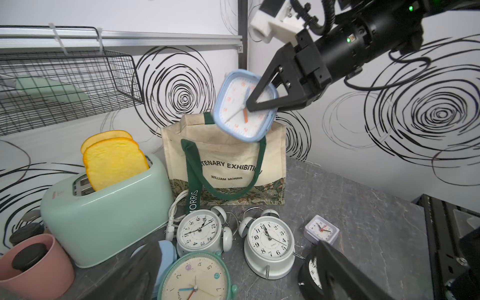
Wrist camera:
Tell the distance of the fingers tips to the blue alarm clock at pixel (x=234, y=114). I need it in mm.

171 mm

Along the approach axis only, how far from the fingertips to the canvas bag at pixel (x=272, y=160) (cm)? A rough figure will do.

31 cm

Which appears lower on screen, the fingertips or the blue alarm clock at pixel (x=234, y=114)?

the fingertips

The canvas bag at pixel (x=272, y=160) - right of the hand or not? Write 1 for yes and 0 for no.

1

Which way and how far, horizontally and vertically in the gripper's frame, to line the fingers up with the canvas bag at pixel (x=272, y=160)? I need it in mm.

right 88 mm / down 125 mm

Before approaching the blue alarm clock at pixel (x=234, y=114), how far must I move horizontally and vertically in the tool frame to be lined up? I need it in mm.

left 6 mm / up 25 mm

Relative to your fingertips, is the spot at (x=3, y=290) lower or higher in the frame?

lower

